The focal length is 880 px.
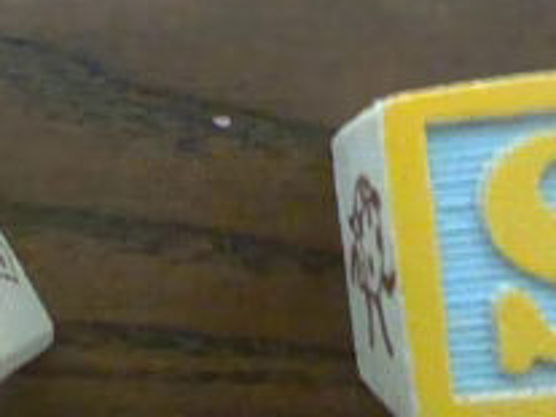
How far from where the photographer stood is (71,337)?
102 millimetres

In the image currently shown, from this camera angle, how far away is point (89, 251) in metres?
0.102

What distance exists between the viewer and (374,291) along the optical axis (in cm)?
8.6

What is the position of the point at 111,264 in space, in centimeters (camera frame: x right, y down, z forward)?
(-2.0, 0.7, 10.3)

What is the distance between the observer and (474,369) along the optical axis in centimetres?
7.5

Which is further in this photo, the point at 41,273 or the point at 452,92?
the point at 41,273

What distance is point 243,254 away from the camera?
0.340 ft

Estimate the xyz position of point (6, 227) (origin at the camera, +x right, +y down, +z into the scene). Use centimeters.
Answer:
(-3.3, 0.2, 10.2)

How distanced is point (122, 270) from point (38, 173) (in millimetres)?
15

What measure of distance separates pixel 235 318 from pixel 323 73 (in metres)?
0.030

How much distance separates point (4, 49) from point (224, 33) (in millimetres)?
27

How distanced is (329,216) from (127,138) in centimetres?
2.5

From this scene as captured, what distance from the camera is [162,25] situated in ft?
0.340

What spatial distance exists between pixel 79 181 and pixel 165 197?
1.1 centimetres

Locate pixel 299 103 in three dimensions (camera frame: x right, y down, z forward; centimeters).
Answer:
(0.2, -1.2, 10.4)

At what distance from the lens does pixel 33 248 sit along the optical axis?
0.102 metres

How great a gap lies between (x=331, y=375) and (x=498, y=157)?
3.9cm

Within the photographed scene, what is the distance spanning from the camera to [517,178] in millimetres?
75

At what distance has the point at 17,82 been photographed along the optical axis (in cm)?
10.2
